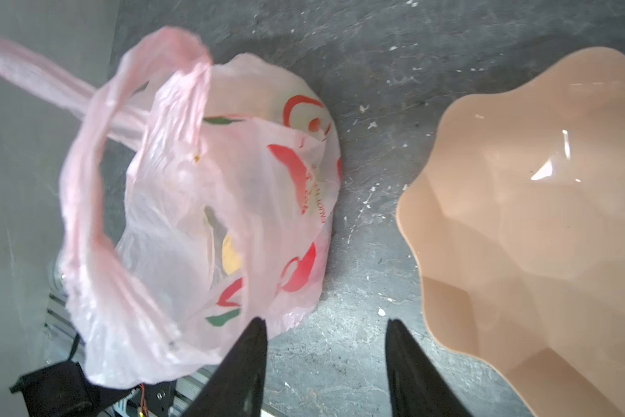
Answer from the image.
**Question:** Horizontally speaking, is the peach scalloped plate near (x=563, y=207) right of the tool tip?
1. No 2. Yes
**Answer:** 2. Yes

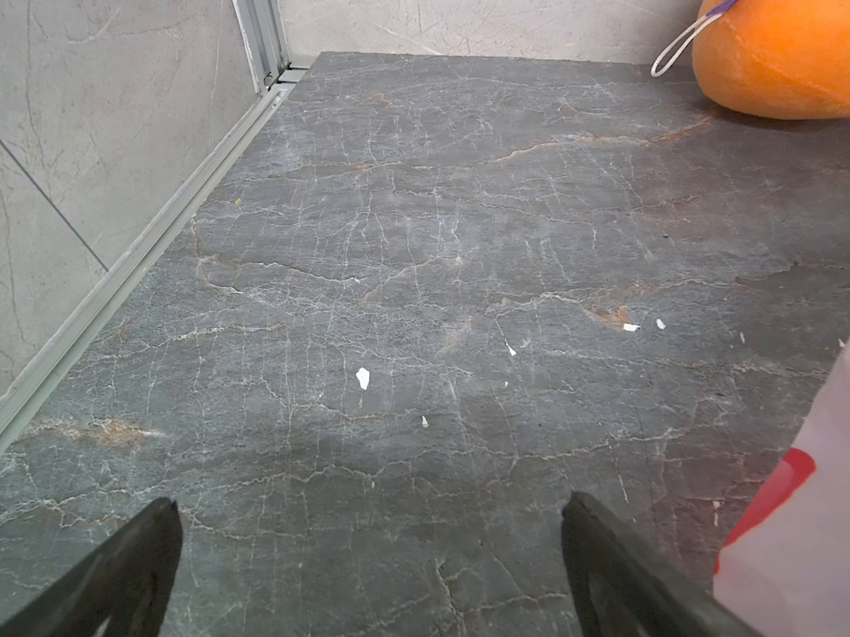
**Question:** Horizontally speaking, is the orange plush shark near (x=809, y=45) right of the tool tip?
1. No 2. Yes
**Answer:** 2. Yes

